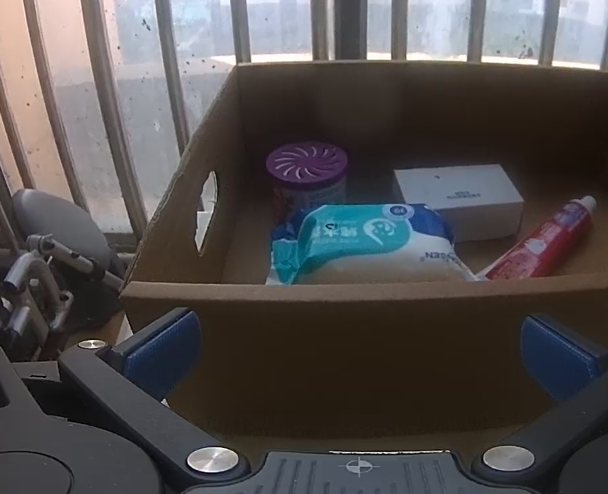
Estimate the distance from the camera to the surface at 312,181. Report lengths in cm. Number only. 39.3
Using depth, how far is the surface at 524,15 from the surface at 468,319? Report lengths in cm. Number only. 67.6
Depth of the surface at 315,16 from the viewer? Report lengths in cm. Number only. 70.7
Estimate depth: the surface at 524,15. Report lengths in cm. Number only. 67.8
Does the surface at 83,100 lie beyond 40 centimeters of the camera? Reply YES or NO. YES
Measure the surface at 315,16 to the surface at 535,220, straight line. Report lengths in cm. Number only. 48.4
